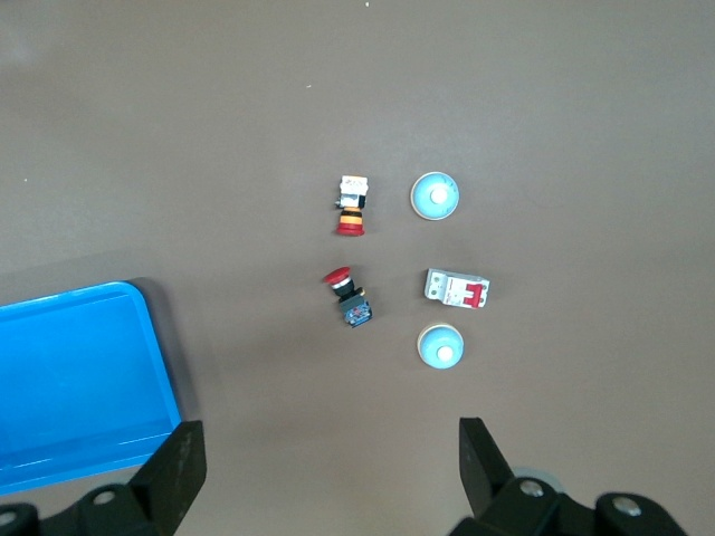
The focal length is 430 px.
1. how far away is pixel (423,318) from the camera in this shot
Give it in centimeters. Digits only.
62.0
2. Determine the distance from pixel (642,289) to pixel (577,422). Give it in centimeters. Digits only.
21.9
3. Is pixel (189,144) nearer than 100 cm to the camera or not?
yes
